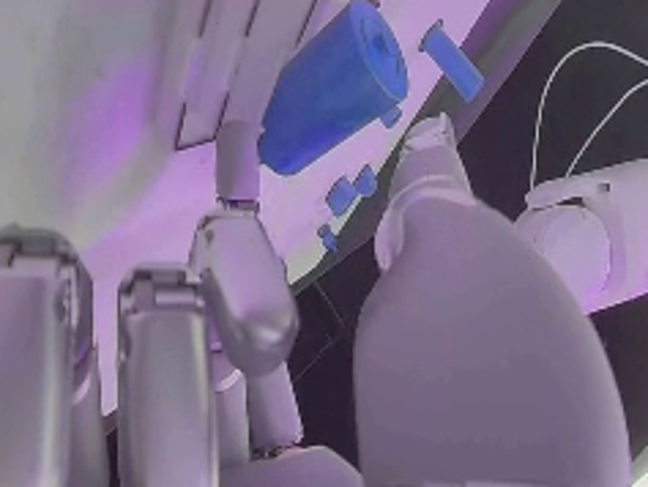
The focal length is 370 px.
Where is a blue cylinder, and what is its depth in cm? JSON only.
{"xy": [332, 86], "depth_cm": 11.5}
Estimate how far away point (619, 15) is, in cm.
48.7
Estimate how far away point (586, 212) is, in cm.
29.6
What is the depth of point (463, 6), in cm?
23.3
